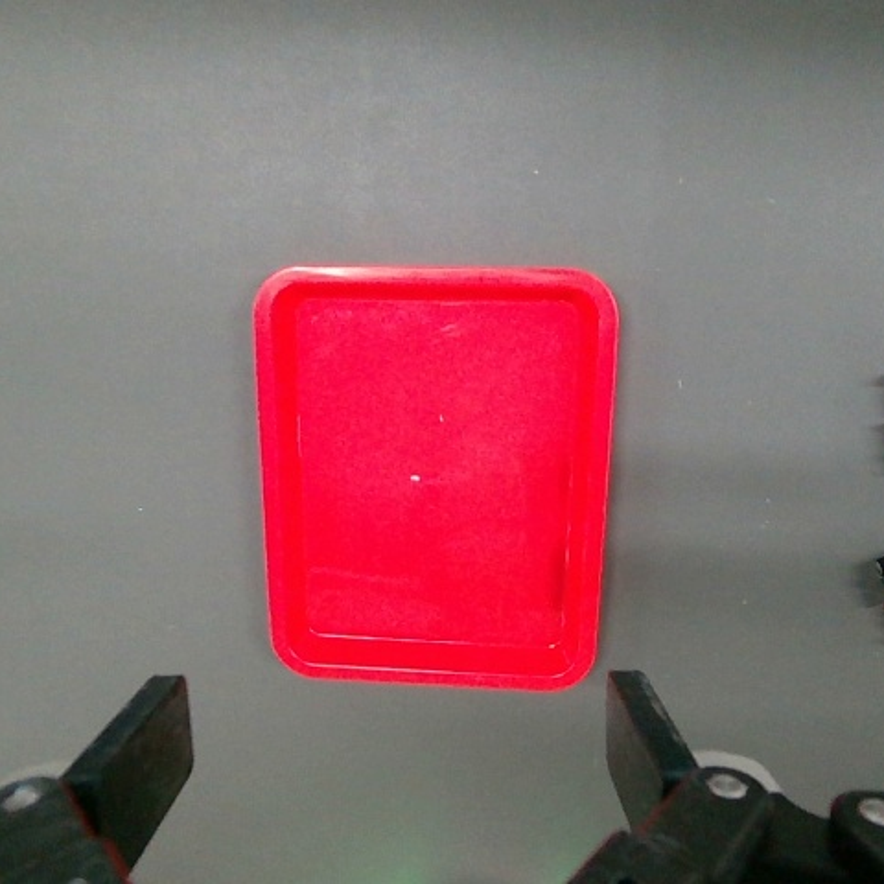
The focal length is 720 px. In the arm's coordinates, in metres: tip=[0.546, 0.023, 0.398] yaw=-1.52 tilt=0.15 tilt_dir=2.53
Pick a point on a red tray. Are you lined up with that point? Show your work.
Red tray: pixel (437, 396)
Where the gripper would land: (481, 423)
Gap right in the image ≈ -0.034 m
Gap up in the image ≈ 0.021 m
Image right, in the arm's axes = (cos(yaw), sin(yaw)) = (cos(-1.52), sin(-1.52)) = (0.051, -0.999)
Image up, in the arm's axes = (-sin(yaw), cos(yaw)) = (0.999, 0.051)
Move = gap right * image right + gap up * image up = -0.034 * (0.051, -0.999) + 0.021 * (0.999, 0.051) = (0.019, 0.035) m
Goal = tip + move = (0.546, 0.023) + (0.019, 0.035) = (0.565, 0.058) m
Length of the move = sqrt(0.019^2 + 0.035^2) = 0.040 m
Lined up (within 0.02 m)? 0.040 >= 0.02, so no
